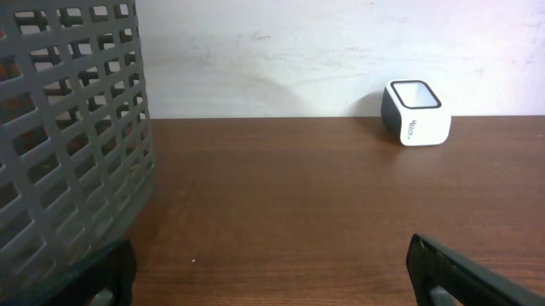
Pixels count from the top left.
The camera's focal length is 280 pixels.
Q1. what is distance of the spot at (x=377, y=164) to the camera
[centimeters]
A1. 44.5cm

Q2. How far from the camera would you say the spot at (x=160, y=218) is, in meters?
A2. 0.353m

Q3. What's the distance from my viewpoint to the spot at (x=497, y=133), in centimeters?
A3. 52.5cm

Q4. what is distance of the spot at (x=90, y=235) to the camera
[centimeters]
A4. 24.8cm

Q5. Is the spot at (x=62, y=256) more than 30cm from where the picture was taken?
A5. No

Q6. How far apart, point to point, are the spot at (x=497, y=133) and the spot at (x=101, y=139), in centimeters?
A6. 65.0cm

